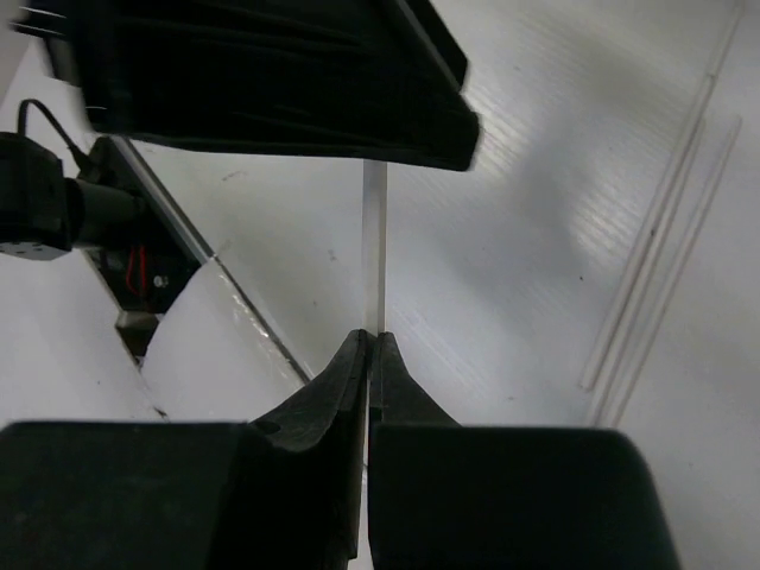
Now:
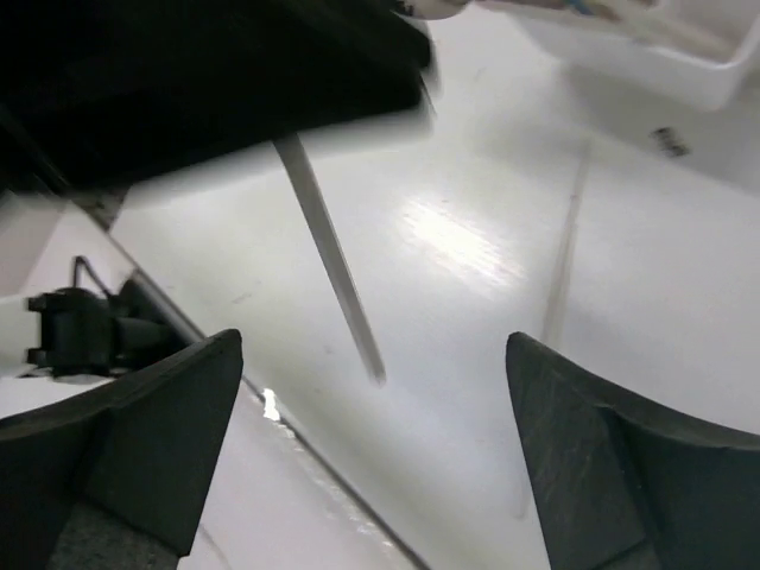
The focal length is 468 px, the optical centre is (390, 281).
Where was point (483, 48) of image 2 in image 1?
out of view
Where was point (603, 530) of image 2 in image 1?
on the gripper
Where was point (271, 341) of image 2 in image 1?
[266, 235]
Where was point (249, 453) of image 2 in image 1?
[232, 363]
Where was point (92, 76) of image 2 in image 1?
moved
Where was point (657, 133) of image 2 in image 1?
out of view
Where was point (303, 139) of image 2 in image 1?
moved
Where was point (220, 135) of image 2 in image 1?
moved
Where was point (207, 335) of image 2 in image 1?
[192, 217]
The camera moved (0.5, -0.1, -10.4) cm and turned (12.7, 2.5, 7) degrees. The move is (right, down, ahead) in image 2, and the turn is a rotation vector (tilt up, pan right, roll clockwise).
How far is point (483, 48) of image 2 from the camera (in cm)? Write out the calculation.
In image 1: out of view, so can't triangulate
Estimated depth ≈ 43.2 cm
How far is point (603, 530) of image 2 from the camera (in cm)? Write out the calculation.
In image 1: it moves with the camera, so can't triangulate
Estimated depth ≈ 8.1 cm
